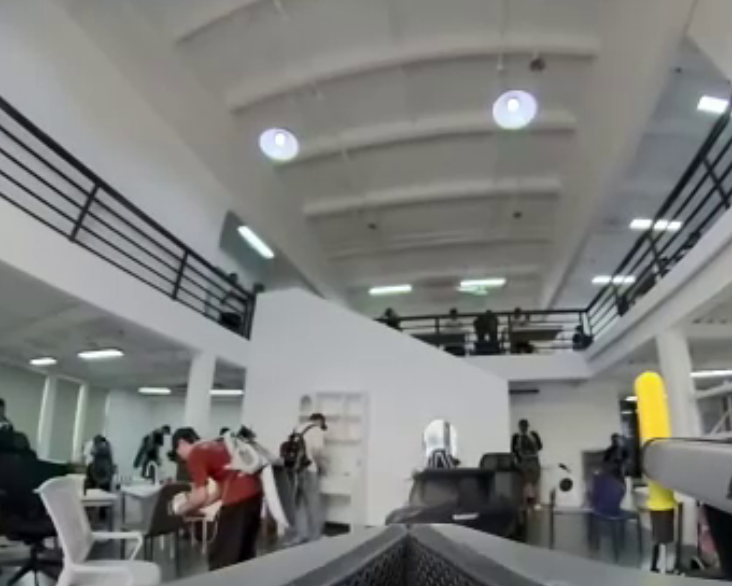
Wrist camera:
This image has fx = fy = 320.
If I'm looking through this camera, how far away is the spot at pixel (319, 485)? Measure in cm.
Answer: 325.4 cm.
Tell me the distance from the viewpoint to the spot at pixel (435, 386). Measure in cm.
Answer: 394.5 cm.
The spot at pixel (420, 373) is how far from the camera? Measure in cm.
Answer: 406.1 cm.
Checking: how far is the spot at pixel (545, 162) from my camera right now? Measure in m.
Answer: 5.446 m.
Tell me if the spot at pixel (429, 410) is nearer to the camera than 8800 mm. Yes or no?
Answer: Yes.
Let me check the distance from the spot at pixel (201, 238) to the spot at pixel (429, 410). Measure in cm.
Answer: 405.0 cm.
